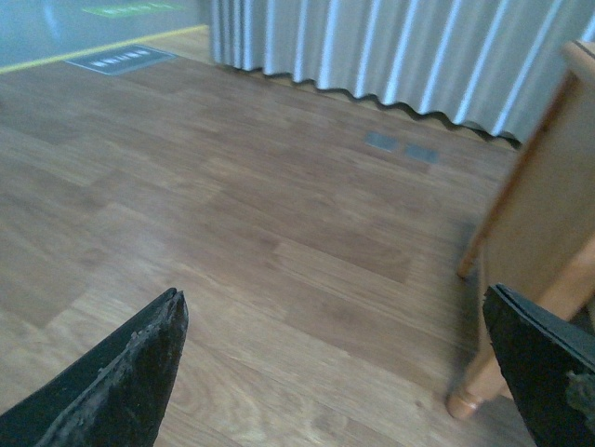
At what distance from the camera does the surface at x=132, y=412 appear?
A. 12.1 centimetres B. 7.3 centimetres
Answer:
B
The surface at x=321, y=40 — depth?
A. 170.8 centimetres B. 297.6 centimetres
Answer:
A
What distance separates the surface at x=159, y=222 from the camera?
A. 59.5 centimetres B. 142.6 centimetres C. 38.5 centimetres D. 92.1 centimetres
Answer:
D
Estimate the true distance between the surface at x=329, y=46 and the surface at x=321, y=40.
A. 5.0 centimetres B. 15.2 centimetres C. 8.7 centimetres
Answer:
A
